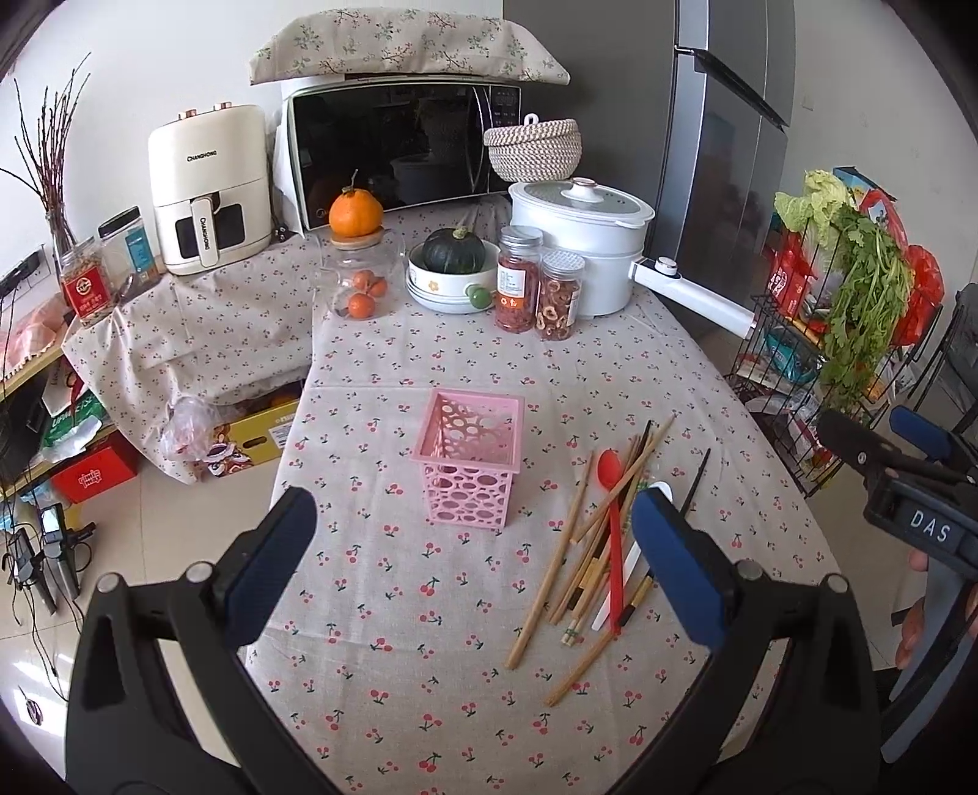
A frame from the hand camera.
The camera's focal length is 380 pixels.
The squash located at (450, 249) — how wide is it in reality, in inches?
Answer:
Best guess: 3.8 in.
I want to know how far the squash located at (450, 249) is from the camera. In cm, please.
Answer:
Roughly 53.7 cm.
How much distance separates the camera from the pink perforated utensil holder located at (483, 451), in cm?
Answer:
The depth is 34.8 cm.
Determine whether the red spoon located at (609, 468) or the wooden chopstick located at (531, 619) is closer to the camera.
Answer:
The closer one is the wooden chopstick.
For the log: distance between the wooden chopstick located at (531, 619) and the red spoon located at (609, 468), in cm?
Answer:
Just about 17.4 cm.
